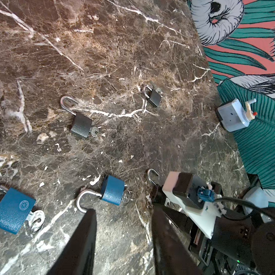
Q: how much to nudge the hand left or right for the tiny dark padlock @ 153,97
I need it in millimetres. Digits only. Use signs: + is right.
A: +77
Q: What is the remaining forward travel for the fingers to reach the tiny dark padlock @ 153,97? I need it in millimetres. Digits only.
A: 301
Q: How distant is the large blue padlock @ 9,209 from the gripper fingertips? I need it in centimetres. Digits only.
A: 16.5
